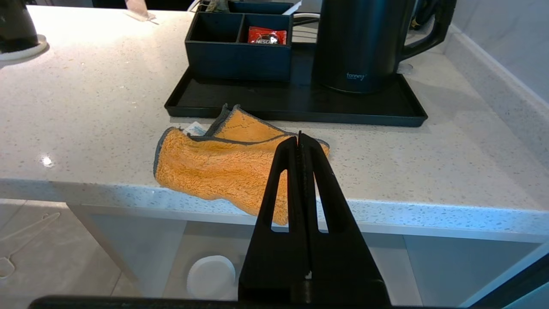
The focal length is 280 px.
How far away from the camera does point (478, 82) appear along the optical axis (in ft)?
1.480

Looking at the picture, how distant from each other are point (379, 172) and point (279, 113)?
0.486ft

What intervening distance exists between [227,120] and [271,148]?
88 millimetres

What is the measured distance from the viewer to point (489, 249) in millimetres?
416

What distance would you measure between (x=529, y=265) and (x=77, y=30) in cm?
93.5

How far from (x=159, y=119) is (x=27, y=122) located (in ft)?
0.581

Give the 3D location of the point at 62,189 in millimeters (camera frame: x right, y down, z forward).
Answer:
(-237, 36, 303)

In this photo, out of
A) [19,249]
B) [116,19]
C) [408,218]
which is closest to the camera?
[408,218]

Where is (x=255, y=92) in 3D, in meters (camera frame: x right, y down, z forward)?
(-0.032, -0.099, 0.428)

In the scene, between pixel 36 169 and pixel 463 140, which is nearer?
pixel 36 169

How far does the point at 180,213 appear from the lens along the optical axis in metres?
0.312

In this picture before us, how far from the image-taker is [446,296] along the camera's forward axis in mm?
508

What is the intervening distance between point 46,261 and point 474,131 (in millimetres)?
1464

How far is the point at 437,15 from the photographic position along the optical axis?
39.9cm

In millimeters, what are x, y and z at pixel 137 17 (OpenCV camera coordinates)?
(-346, -348, 684)

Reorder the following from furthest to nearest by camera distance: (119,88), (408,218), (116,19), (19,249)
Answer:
(19,249)
(116,19)
(119,88)
(408,218)

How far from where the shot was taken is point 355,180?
31.0cm

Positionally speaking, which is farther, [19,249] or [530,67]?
[19,249]

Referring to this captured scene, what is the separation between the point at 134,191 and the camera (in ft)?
0.975

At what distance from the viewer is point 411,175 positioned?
31.8 cm

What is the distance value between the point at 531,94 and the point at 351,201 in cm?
30.5

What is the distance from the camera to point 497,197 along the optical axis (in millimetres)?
298

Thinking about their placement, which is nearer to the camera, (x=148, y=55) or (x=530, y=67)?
(x=530, y=67)
